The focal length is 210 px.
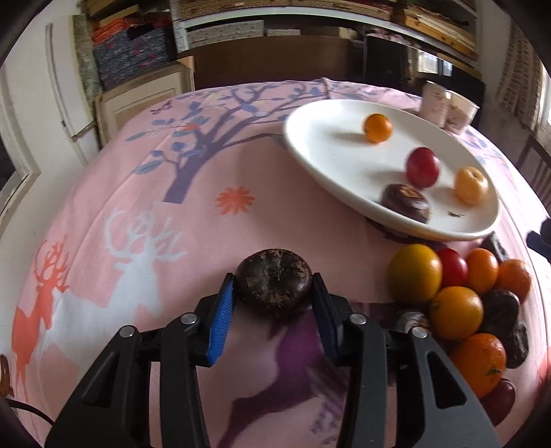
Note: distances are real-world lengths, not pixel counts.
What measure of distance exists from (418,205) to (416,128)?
21.2cm

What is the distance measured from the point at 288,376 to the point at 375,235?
11.5 cm

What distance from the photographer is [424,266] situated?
0.304 ft

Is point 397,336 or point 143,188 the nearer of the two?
point 397,336

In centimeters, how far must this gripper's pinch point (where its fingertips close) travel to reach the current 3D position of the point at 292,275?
2.9

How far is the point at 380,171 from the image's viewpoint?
0.619ft

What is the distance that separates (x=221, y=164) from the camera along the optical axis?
0.692 feet

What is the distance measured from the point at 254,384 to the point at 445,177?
0.271 m

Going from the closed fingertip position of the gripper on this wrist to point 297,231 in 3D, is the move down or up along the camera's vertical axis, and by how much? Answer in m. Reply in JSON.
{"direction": "up", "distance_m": 0.031}

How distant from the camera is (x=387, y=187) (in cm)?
13.4

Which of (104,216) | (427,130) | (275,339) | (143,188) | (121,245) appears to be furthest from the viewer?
(427,130)

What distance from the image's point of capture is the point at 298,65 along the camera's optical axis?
0.817 metres

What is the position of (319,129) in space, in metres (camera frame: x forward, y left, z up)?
(0.229, -0.056, 0.116)

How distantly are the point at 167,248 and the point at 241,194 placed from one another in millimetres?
76

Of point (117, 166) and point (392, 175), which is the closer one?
point (392, 175)

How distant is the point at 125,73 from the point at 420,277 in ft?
4.924

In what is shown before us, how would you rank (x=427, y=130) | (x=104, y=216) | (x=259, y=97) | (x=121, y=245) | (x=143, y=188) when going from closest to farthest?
(x=121, y=245) → (x=104, y=216) → (x=143, y=188) → (x=427, y=130) → (x=259, y=97)

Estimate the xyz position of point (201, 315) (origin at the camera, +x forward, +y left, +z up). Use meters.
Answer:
(0.080, 0.030, -0.037)

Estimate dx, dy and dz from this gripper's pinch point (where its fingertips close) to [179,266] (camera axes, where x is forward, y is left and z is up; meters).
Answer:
(0.007, 0.065, 0.007)

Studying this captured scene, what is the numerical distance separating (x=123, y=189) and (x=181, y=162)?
0.253 feet

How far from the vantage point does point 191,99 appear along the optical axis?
38.4cm

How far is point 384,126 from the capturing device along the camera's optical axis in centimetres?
19.5

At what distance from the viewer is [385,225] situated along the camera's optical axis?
127mm

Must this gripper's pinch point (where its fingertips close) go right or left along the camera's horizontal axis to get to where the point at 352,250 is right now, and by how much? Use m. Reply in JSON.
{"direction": "right", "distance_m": 0.056}

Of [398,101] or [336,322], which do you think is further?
[398,101]

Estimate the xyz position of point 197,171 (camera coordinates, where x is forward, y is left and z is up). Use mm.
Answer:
(207, 79, 58)

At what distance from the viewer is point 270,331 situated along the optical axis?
11.0 centimetres
